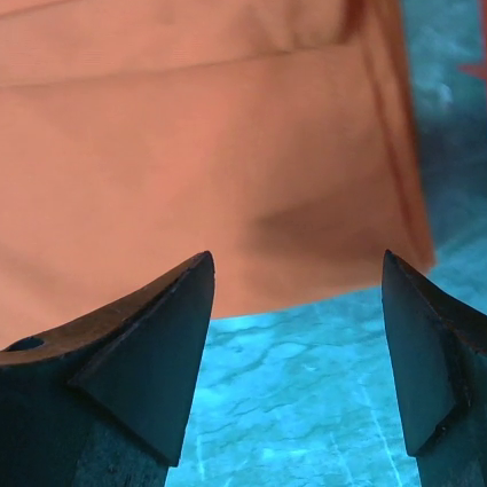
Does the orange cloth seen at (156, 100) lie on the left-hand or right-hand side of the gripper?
It's left for the orange cloth.
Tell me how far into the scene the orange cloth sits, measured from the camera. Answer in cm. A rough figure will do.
Approximately 16 cm.
